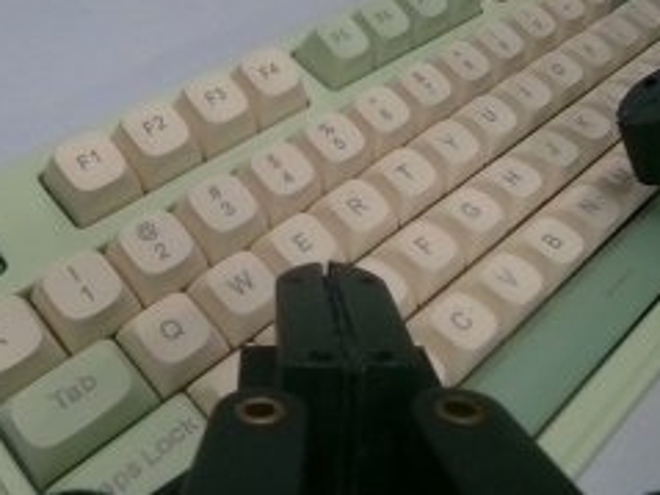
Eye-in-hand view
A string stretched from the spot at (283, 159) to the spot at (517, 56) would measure 9.4 centimetres.
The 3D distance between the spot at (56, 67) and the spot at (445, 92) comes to 13.7 centimetres.
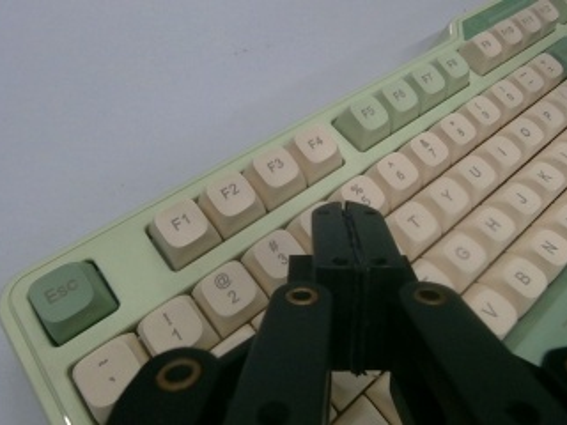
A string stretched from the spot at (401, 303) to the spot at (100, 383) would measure 8.2 centimetres.
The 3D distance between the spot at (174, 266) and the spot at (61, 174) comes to 9.3 centimetres.
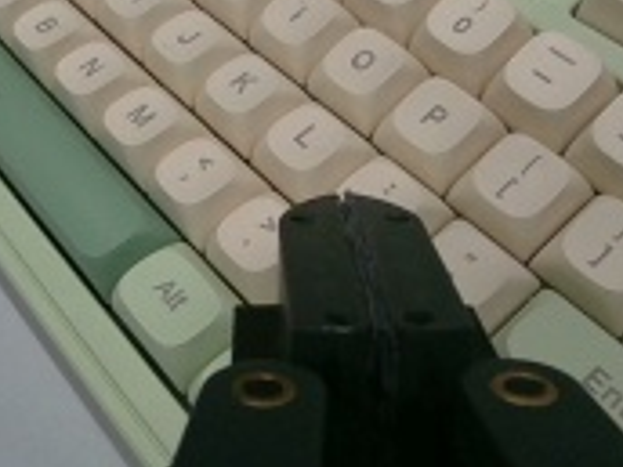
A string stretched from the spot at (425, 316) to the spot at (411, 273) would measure 0.7 centimetres.
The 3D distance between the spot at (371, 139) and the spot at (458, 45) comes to 2.3 centimetres.
